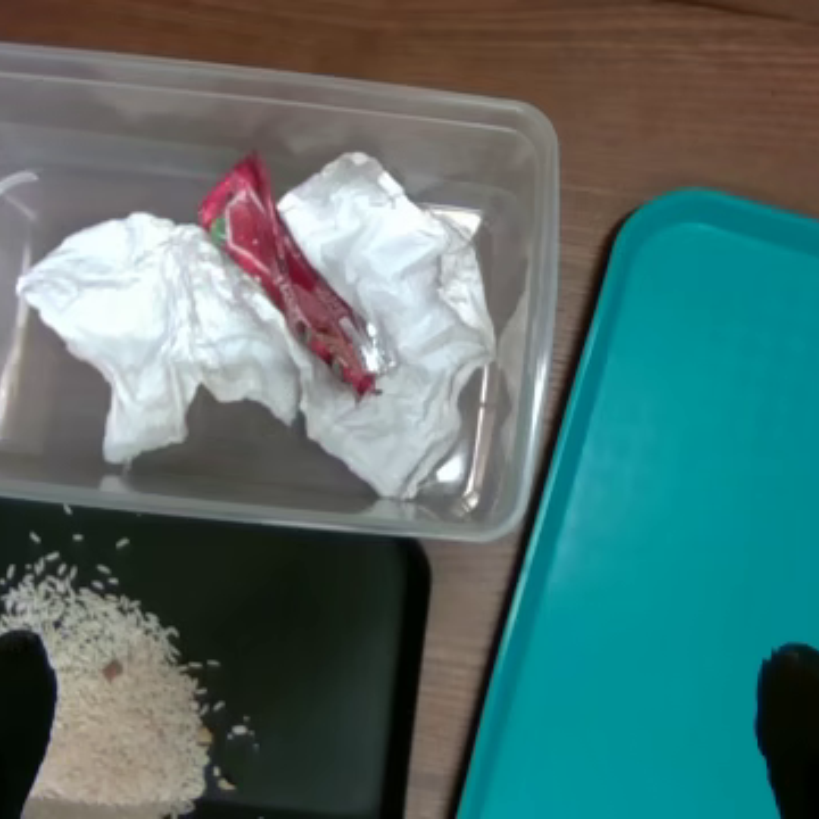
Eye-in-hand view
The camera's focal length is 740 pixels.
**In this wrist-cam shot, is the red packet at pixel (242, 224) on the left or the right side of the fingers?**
left

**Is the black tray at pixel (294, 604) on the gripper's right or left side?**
left

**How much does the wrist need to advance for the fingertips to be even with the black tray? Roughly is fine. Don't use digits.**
twenty-four centimetres

